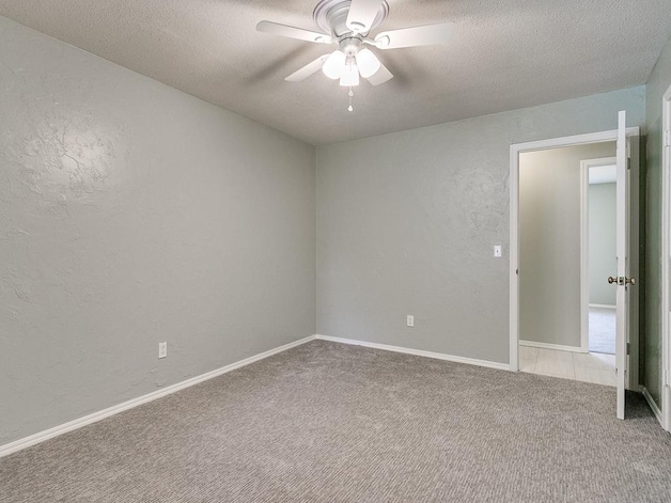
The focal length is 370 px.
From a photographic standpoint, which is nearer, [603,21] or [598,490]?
[598,490]

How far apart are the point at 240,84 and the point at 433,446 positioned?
9.12 feet

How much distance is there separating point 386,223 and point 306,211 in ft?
3.20

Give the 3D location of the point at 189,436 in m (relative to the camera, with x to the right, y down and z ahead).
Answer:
(-0.87, 1.10, 2.19)

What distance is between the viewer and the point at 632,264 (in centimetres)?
286

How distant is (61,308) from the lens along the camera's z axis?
2.23 m

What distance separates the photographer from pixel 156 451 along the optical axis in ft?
6.65

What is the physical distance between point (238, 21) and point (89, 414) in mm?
2550

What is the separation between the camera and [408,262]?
3.94m

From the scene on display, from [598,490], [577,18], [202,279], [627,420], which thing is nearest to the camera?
[598,490]

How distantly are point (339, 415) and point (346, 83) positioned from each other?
2.09 meters

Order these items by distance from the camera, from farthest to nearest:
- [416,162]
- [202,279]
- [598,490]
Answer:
[416,162] → [202,279] → [598,490]

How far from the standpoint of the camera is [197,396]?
2.77 m

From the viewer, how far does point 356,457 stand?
1.97 metres

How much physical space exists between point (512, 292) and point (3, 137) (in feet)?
12.5

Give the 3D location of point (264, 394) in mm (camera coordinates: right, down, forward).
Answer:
(-543, 1095, 2814)

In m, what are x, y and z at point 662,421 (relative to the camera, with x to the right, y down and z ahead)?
(2.01, 1.04, 2.26)

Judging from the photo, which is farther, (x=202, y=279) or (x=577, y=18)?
(x=202, y=279)

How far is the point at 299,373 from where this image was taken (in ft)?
10.8

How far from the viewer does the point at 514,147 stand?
3.35 meters

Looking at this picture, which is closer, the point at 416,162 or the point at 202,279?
the point at 202,279

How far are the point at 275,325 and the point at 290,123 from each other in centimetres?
208

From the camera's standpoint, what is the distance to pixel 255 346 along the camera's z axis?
3.66 metres
